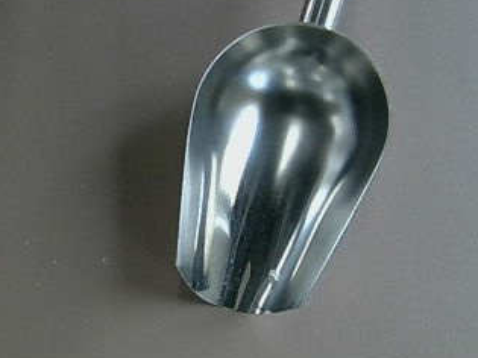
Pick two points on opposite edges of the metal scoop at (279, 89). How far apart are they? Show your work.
Real size: about 9.1 cm
Edges: (204, 75), (387, 111)
Apparent size = sqrt((387 - 204)^2 + (111 - 75)^2) = 187 px
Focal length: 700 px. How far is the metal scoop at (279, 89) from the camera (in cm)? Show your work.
Depth = focal length * real size / apparent size = 700 * 9.1 / 187 = 34.1 cm
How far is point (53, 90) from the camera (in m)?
0.393
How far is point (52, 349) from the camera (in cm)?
37.9
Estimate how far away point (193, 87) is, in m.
0.391
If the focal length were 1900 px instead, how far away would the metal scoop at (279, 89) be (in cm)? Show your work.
Depth = focal length * real size / apparent size = 1900 * 9.1 / 187 = 92.5 cm
